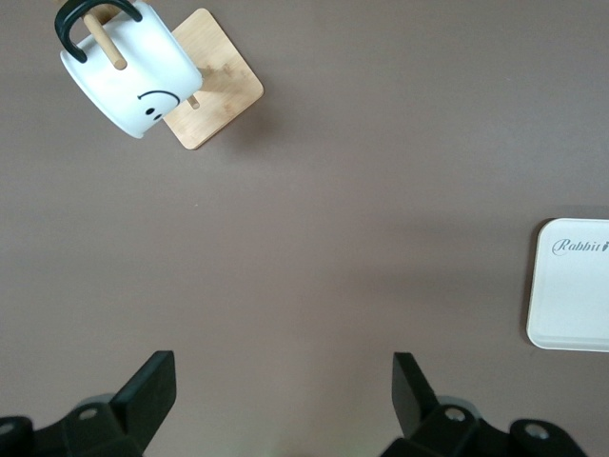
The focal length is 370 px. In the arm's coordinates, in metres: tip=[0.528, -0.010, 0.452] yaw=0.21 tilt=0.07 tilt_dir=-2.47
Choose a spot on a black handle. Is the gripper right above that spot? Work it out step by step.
Black handle: pixel (62, 24)
Going straight down, the gripper lands at: (318, 237)
Error right in the picture: about -0.183 m
Error up in the picture: about 0.209 m
Picture right, in the arm's axes = (cos(yaw), sin(yaw)) = (cos(0.21), sin(0.21)) = (0.978, 0.208)
Picture up, in the arm's axes = (-sin(yaw), cos(yaw)) = (-0.208, 0.978)
Move = error right * picture right + error up * picture up = -0.183 * (0.978, 0.208) + 0.209 * (-0.208, 0.978) = (-0.222, 0.166) m
New position = tip + move = (0.528, -0.010) + (-0.222, 0.166) = (0.306, 0.156) m
Distance to move = sqrt((-0.222)^2 + 0.166^2) = 0.277 m
Lined up (within 0.02 m)? 0.277 >= 0.02, so no
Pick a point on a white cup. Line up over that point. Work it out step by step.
White cup: pixel (136, 95)
Going straight down, the gripper lands at: (318, 237)
Error right in the picture: about -0.150 m
Error up in the picture: about 0.165 m
Picture right, in the arm's axes = (cos(yaw), sin(yaw)) = (cos(0.21), sin(0.21)) = (0.978, 0.208)
Picture up, in the arm's axes = (-sin(yaw), cos(yaw)) = (-0.208, 0.978)
Move = error right * picture right + error up * picture up = -0.150 * (0.978, 0.208) + 0.165 * (-0.208, 0.978) = (-0.181, 0.130) m
New position = tip + move = (0.528, -0.010) + (-0.181, 0.130) = (0.347, 0.120) m
Distance to move = sqrt((-0.181)^2 + 0.130^2) = 0.223 m
Lined up before the move (within 0.02 m)? 0.223 >= 0.02, so no
